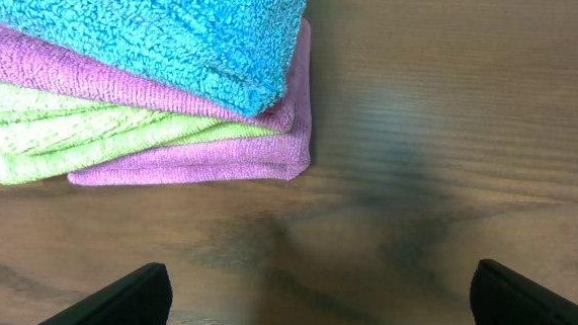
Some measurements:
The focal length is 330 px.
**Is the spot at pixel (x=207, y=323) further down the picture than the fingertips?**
Yes.

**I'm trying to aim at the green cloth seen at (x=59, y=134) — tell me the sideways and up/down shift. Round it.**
5 in to the left, 1 in up.

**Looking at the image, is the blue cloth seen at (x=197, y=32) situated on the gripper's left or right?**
Left.

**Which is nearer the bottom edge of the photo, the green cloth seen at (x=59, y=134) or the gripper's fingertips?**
The gripper's fingertips.

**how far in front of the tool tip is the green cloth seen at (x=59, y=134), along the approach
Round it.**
About 3 in.

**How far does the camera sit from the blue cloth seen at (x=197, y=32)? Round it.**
About 4 in.

